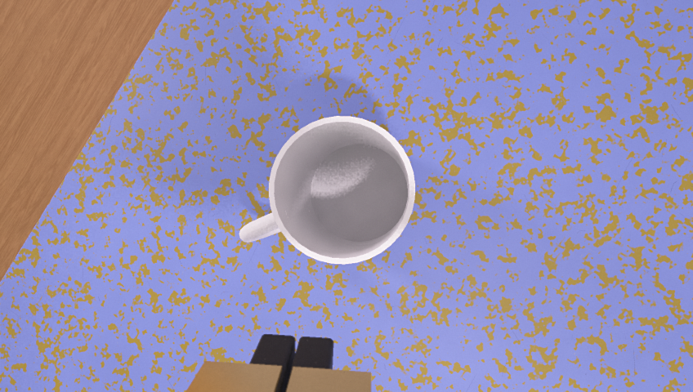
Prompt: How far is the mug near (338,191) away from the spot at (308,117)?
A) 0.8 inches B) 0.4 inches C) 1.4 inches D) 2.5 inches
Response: D) 2.5 inches

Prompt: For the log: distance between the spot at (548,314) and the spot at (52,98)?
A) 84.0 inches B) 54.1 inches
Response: B) 54.1 inches

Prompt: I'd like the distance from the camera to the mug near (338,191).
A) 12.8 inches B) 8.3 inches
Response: A) 12.8 inches

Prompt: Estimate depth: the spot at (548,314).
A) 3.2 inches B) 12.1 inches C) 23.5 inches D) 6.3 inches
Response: B) 12.1 inches

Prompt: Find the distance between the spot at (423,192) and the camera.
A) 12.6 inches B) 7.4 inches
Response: A) 12.6 inches

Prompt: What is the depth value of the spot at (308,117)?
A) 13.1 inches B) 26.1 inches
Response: A) 13.1 inches

